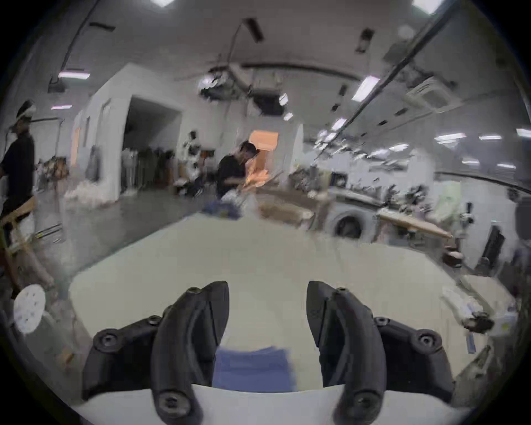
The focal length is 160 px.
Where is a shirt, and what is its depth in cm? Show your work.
Location: (229, 167)
Edges: (216, 189), (238, 161)
Span in the image = √((238 − 216)² + (189 − 161)²) = 36 px
Real span ≈ 42.9 cm
Distance from the camera = focal length × real span ÷ span in the image = 160 × 42.9 ÷ 36 = 190.7 cm
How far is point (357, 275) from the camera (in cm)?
66.3
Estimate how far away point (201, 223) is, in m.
0.91
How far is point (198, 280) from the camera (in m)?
0.48
